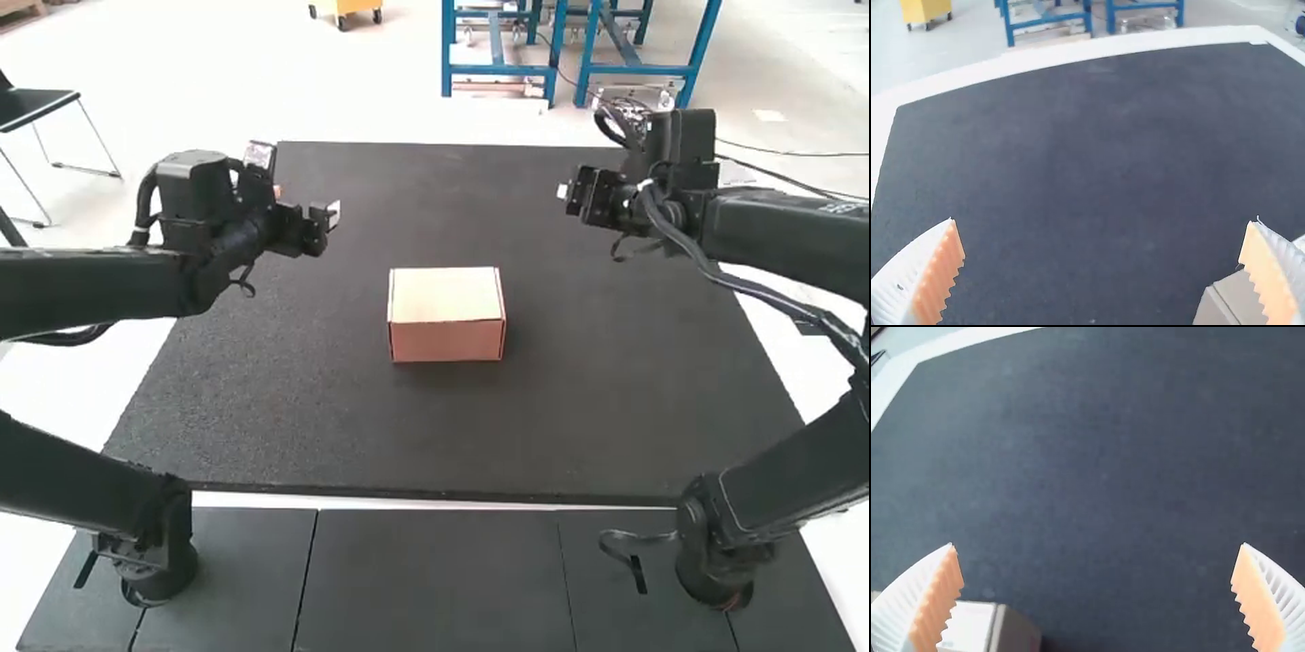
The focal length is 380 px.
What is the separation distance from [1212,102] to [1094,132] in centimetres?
25.1

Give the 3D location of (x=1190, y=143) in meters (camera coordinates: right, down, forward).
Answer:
(0.139, -0.042, 0.592)

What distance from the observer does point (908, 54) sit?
3.467 meters

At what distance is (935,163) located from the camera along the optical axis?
0.579 m

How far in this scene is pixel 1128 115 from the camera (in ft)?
2.188

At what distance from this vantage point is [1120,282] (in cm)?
39.1

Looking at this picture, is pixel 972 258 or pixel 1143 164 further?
pixel 1143 164

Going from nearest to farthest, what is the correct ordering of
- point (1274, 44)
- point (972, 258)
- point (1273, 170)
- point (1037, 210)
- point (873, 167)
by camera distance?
point (972, 258), point (1037, 210), point (1273, 170), point (873, 167), point (1274, 44)

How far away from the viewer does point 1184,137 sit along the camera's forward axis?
1.989ft

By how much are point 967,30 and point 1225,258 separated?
4265 mm

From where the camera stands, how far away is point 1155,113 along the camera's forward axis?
0.672 m

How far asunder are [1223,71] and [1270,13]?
432.9 centimetres

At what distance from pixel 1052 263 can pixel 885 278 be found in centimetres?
33.4

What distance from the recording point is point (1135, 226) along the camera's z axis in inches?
17.94

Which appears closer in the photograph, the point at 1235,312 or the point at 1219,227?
the point at 1235,312

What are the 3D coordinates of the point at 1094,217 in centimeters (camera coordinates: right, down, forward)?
(-1.4, 6.0, 47.2)

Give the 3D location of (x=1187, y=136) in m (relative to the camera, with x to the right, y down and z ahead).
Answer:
(0.137, -0.054, 0.608)

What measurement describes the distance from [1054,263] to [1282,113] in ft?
1.753

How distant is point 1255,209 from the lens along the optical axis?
466mm

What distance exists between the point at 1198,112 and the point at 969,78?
0.555 m

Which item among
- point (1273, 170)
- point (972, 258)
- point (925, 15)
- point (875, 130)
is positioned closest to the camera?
point (972, 258)

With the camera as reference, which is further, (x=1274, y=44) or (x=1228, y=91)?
(x=1274, y=44)

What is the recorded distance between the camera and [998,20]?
4.026m
